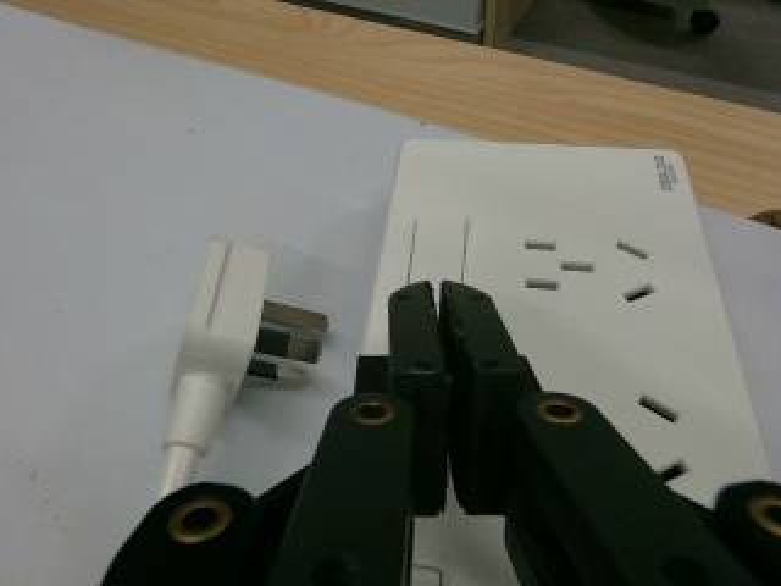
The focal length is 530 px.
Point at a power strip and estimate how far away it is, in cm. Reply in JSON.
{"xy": [567, 321], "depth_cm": 12.6}
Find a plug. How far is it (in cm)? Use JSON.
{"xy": [228, 321], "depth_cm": 12.1}
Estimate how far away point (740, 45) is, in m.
1.34
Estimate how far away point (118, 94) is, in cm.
24.0
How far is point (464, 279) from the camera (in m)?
0.14
